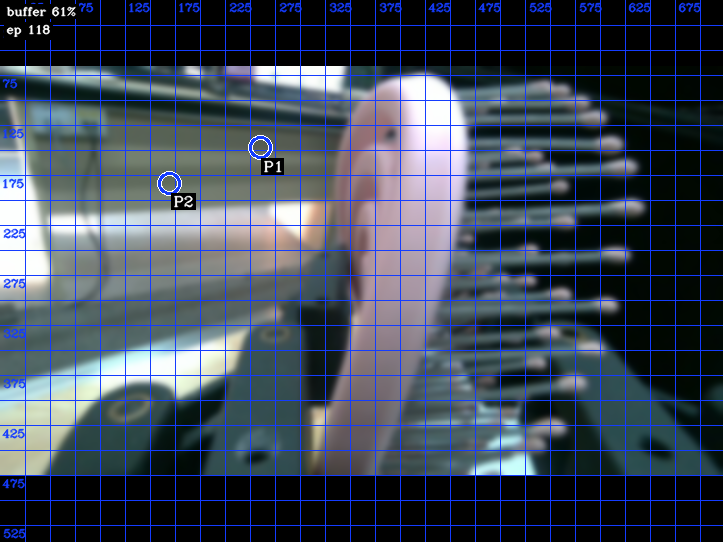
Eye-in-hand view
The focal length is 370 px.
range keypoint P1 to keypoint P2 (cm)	37
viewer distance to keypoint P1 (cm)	149
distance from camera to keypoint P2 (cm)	134
